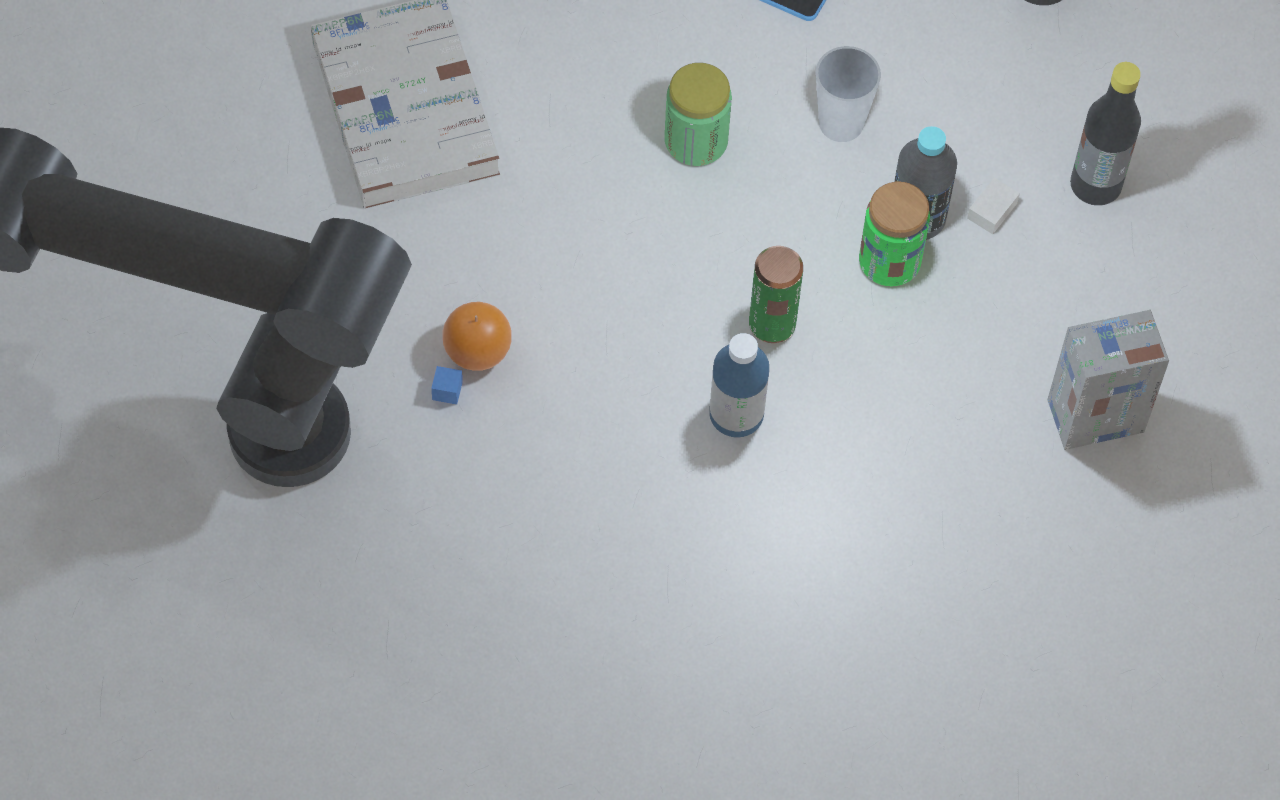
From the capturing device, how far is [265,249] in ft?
10.75

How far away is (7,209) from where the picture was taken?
3.34m

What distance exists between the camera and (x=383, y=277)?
3.26m

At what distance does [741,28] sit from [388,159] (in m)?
0.45

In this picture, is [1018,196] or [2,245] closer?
[2,245]

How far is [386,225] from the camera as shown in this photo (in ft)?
12.32

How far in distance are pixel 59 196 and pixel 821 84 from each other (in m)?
0.89

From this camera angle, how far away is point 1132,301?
3.73 meters

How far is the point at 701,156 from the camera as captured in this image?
377.4cm

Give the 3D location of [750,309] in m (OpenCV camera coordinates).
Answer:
(0.122, -0.100, 3.671)

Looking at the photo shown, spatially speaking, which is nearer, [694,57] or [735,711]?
[735,711]

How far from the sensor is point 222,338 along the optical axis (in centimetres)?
368.5

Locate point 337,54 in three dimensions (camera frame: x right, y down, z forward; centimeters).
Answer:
(-34.7, -39.7, 381.6)

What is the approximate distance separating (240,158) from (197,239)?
1.674ft

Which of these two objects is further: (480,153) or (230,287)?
(480,153)

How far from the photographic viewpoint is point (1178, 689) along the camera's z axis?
11.540 ft

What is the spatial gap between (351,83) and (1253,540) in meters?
1.14
